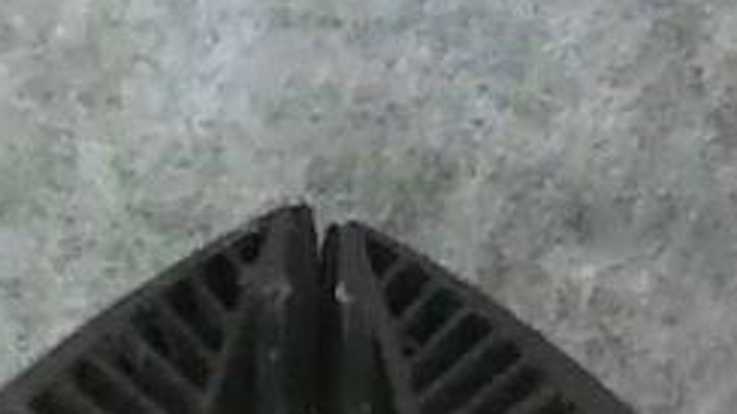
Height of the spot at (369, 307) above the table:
21 mm
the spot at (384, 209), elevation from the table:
0 mm
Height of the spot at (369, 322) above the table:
23 mm
